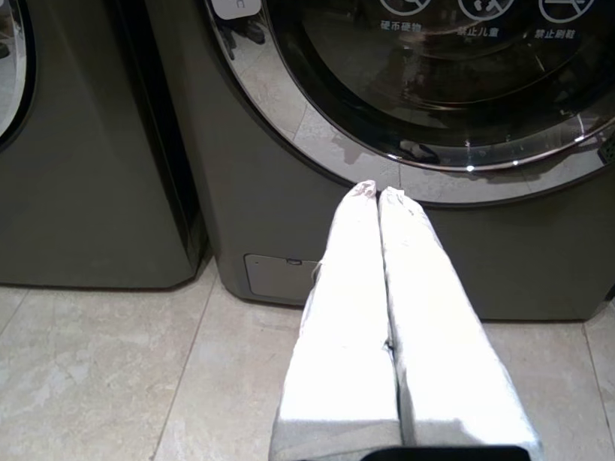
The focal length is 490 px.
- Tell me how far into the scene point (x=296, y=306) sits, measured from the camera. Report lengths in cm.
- Point (x=296, y=306) sits about 87.2 cm away.
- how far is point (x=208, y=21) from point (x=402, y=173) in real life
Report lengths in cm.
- About 27.1 cm, straight-line.
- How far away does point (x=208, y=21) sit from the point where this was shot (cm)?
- Roughly 49.6 cm.
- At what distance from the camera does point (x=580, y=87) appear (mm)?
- Its depth is about 500 mm.
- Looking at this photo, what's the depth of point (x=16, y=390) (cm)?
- About 79.6 cm.
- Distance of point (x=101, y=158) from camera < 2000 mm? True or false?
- True
